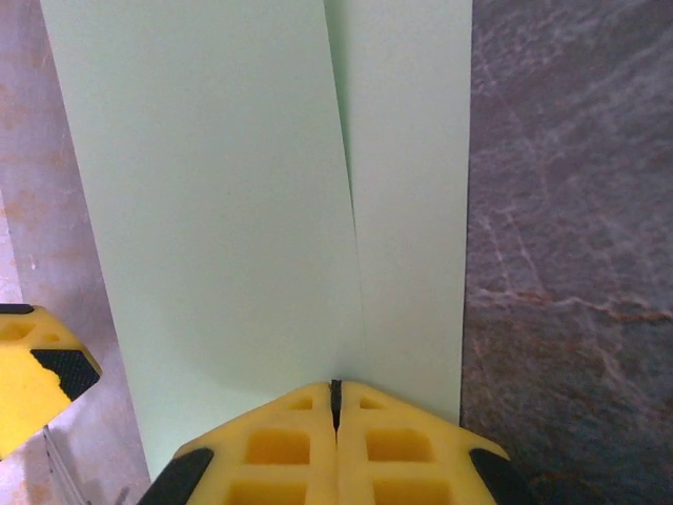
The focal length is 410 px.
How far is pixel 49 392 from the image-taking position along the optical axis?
14.3 centimetres

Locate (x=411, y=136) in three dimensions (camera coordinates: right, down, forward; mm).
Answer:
(12, -19, 71)

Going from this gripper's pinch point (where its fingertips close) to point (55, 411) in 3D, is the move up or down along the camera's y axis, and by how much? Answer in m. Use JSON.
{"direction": "down", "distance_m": 0.024}

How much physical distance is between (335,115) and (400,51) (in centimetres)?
1.7

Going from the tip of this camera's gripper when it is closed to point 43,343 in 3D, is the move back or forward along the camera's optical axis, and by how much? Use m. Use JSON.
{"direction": "forward", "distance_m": 0.046}

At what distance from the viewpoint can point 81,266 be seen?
0.865 ft

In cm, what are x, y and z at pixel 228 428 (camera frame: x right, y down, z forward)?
(-1.9, 3.1, 7.0)

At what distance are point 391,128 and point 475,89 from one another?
1.6cm

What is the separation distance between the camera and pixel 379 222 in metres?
0.078

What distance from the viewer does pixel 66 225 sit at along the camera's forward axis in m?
0.278

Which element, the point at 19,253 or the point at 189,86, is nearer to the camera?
the point at 189,86

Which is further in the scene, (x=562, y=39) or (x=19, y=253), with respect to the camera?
(x=19, y=253)

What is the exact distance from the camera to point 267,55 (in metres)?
0.087

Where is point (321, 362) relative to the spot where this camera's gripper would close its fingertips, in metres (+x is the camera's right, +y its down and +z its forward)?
(-0.005, -0.009, 0.000)

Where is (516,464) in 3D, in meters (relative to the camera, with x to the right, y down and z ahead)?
(0.029, 0.036, 0.067)

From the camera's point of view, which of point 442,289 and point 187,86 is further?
point 187,86

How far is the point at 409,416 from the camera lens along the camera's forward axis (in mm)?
74

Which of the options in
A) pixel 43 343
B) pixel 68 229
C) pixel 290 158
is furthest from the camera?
pixel 68 229

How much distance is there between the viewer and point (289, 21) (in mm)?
82

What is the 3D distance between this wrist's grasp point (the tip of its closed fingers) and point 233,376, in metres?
0.039

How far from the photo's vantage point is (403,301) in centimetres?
7.7

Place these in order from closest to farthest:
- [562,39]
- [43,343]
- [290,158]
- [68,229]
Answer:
[562,39] → [290,158] → [43,343] → [68,229]

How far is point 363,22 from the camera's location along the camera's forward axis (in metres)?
0.073

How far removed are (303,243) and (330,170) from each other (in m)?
0.018

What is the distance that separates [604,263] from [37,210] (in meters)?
0.421

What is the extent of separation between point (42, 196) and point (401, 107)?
0.355m

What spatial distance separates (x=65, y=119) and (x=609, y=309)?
0.279 m
